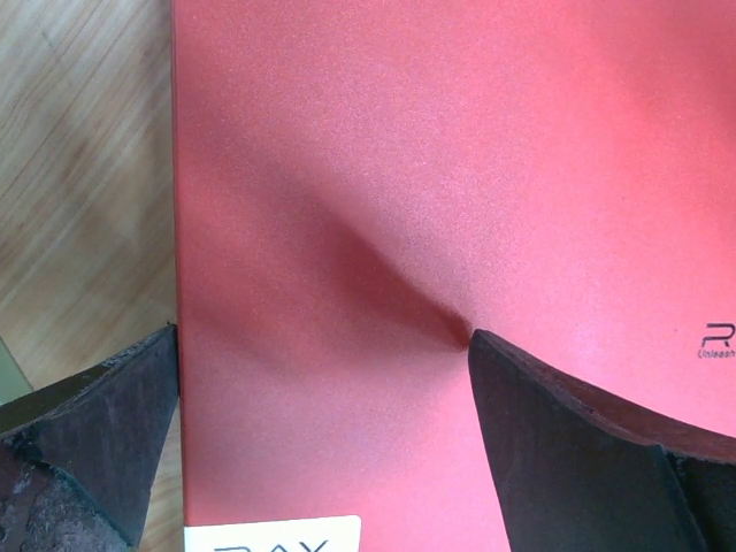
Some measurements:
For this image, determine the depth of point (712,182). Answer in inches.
About 6 inches
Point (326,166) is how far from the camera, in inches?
About 5 inches
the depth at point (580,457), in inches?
About 3 inches
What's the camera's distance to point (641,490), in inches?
About 3 inches
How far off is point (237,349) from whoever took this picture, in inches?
About 5 inches
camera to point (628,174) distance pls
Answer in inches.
About 6 inches
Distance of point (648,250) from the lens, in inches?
About 6 inches
